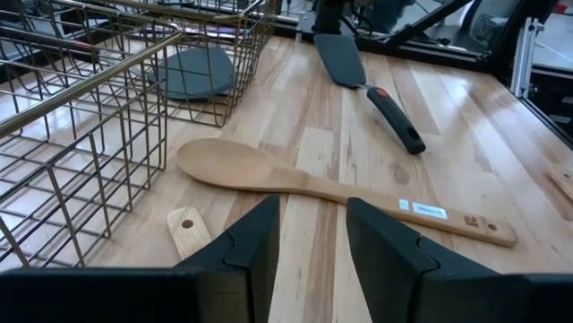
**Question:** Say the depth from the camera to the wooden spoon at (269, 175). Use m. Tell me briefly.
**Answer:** Approximately 0.280 m.

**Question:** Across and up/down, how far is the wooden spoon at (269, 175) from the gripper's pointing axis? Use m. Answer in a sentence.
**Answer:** It's 0.028 m to the left and 0.049 m down in the gripper's frame.

